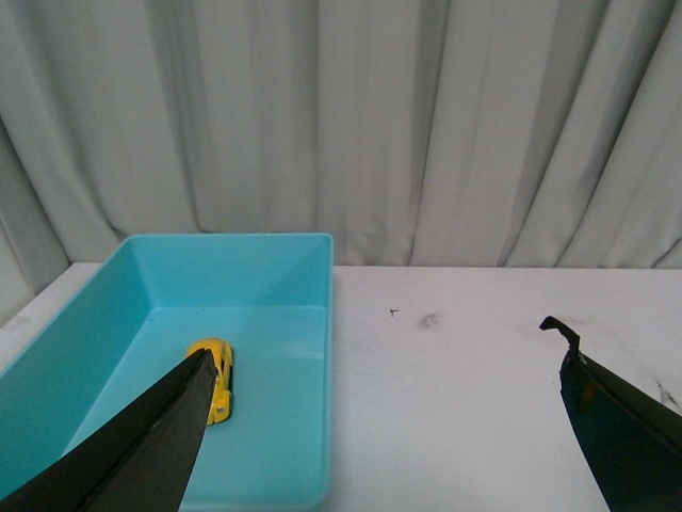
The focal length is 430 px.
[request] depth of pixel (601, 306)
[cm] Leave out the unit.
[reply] 55.5
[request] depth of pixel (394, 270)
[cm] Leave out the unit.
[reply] 62.3
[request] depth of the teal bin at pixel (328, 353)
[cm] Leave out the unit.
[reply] 33.9
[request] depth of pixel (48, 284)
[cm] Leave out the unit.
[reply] 58.3
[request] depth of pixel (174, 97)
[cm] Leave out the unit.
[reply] 45.1
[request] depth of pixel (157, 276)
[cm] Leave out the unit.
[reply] 49.8
